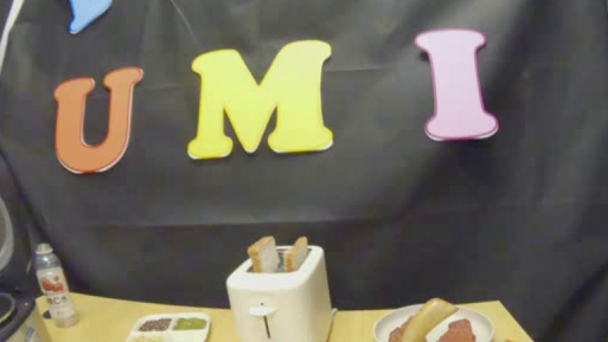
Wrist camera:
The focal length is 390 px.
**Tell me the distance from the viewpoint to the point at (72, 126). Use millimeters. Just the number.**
948

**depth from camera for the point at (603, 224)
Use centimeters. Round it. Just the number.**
72

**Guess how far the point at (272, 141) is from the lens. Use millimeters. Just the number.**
893

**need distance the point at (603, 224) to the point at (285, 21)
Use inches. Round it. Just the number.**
39

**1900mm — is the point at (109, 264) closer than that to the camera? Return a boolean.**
True

